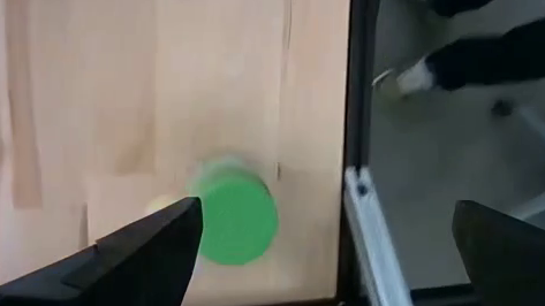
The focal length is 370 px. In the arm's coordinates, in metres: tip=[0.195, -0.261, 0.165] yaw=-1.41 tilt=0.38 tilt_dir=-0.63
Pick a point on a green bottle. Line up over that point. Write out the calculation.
Green bottle: at (233, 213)
Spot straight below the gripper: (250, 158)
Offset right in the picture ≈ -0.022 m
Offset up in the picture ≈ -0.020 m
Picture right, in the arm's axes = (cos(yaw), sin(yaw)) = (cos(-1.41), sin(-1.41)) = (0.160, -0.987)
Picture up, in the arm's axes = (-sin(yaw), cos(yaw)) = (0.987, 0.160)
Move = offset right × picture right + offset up × picture up = -0.022 × (0.160, -0.987) + (-0.020) × (0.987, 0.160) = (-0.023, 0.019) m
Goal = tip + move = (0.195, -0.261) + (-0.023, 0.019) = (0.172, -0.242) m
Distance to move = √((-0.023)² + 0.019²) = 0.030 m
Lined up to begin with (within 0.02 m)? 0.030 ≥ 0.02, so no
